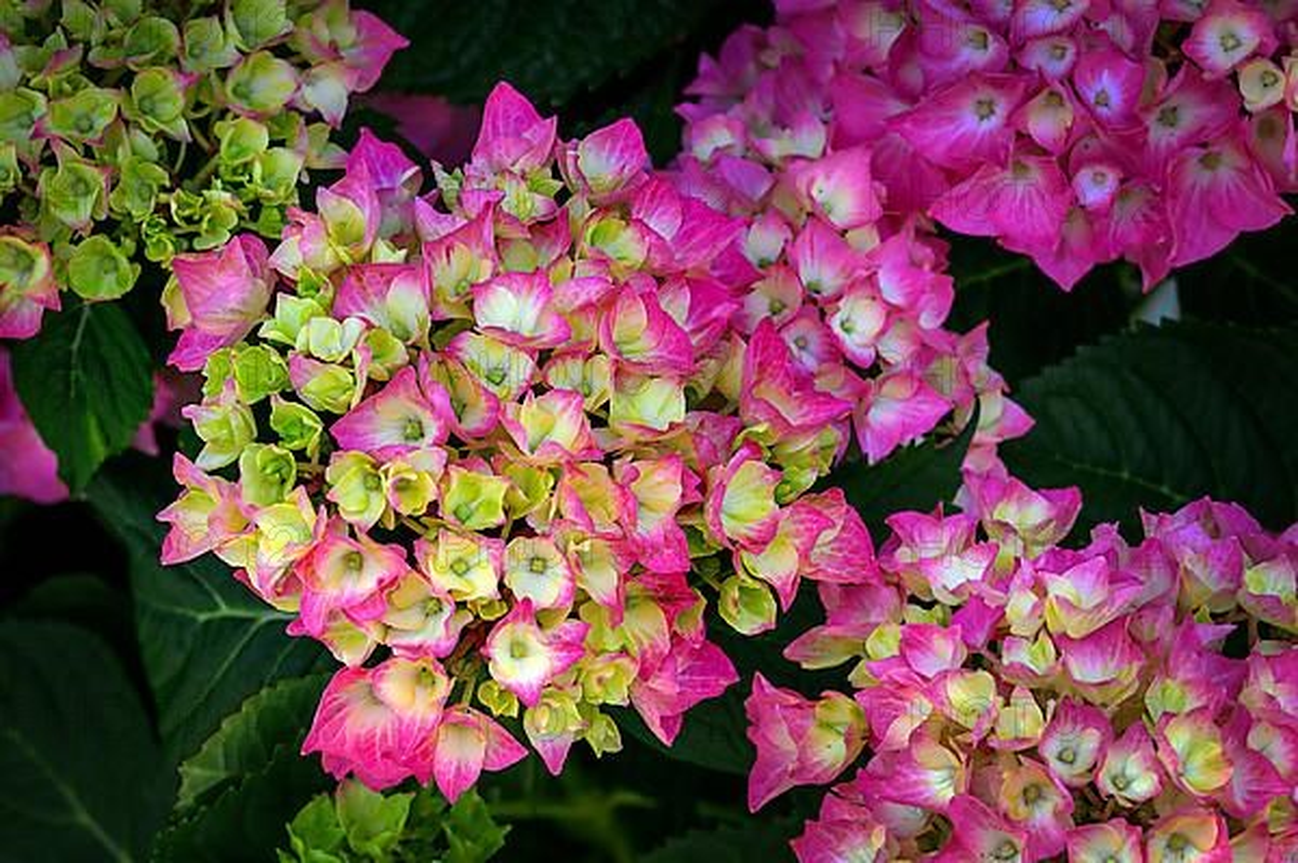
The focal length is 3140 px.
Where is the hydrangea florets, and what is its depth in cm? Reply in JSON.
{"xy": [505, 448], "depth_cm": 66.8}
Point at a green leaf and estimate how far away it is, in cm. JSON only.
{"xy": [193, 617], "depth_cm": 85.7}
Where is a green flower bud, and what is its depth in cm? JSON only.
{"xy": [72, 193], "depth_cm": 72.1}
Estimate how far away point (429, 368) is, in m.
0.673
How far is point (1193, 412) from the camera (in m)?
0.871
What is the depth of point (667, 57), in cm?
92.1
